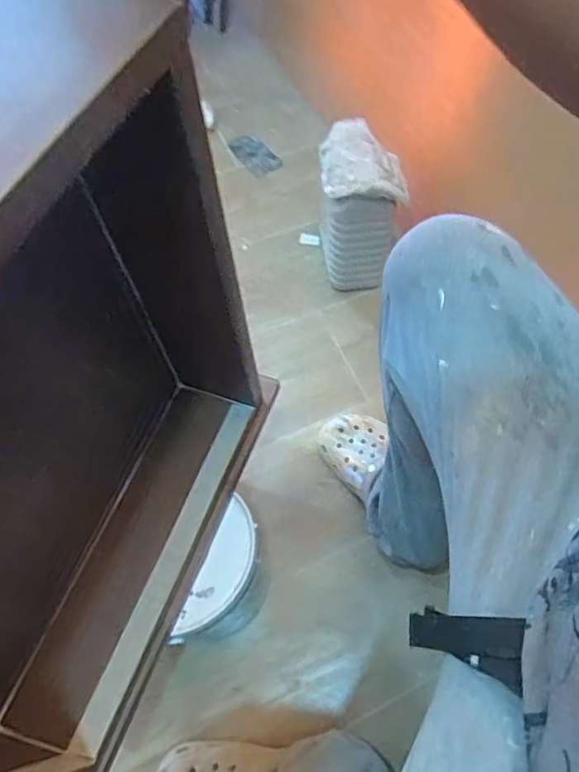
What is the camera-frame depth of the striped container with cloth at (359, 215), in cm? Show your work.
Opposite edges: (361, 117), (363, 290)
True size parallel to the image plane ≈ 29.5 cm
Apparent size = sqrt((363 - 361)^2 + (290 - 117)^2) = 173 px
Focal length ≈ 550 px
Distance from the camera = focal length * true size / apparent size = 550 * 29.5 / 173 = 93.8 cm
